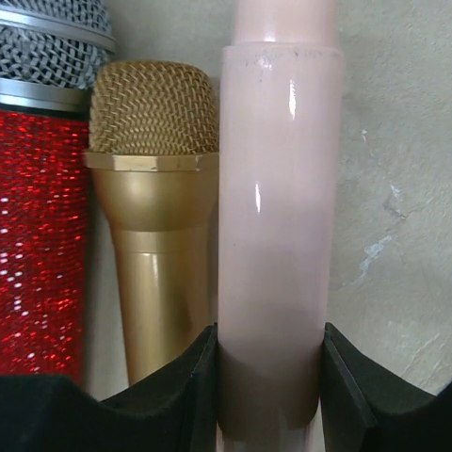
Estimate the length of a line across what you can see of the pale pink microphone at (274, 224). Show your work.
Actual size ≈ 3.0 cm
Edge pixels: (220, 224), (332, 226)
Size in the image = √((332 - 220)² + (226 - 224)²) = 112 px
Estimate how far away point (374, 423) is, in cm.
6.0
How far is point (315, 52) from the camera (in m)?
0.096
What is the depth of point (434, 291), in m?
0.184
